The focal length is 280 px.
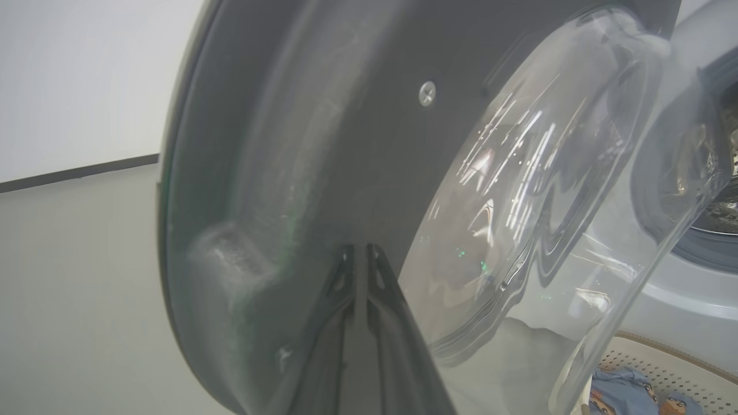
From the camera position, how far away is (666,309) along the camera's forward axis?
0.43m

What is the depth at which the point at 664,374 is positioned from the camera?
46.1 cm

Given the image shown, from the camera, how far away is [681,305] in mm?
417

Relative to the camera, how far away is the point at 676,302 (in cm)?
41.9

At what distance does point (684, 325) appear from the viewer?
42.9 centimetres

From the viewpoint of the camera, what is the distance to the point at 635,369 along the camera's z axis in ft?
1.62
